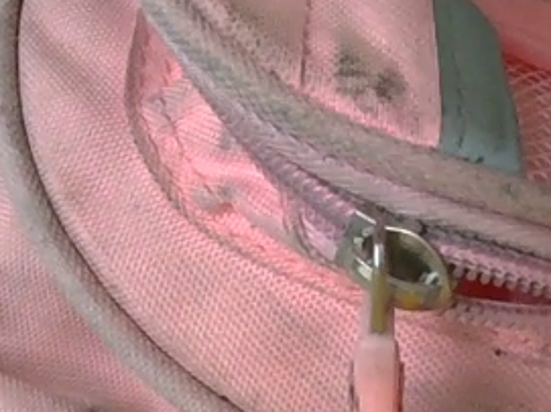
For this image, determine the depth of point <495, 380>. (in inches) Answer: About 4.4 inches.
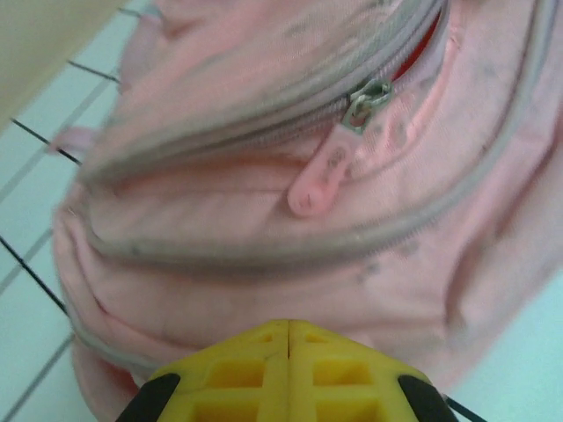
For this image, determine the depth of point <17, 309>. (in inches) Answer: About 11.1 inches.
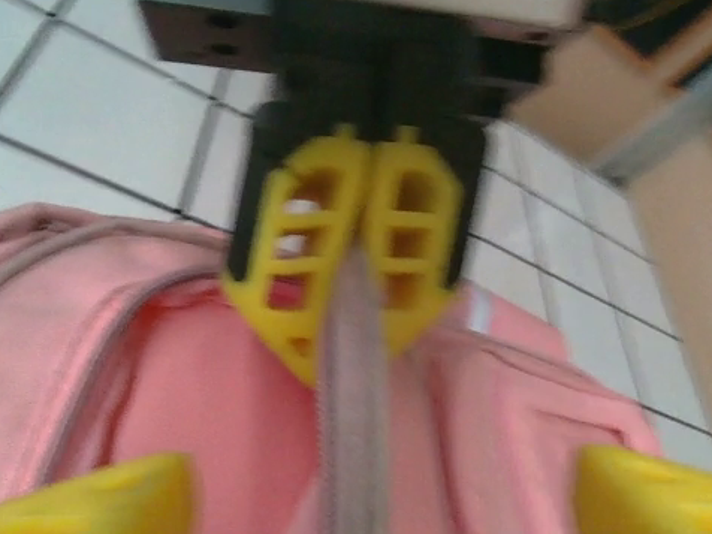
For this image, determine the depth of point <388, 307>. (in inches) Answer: About 6.0 inches.
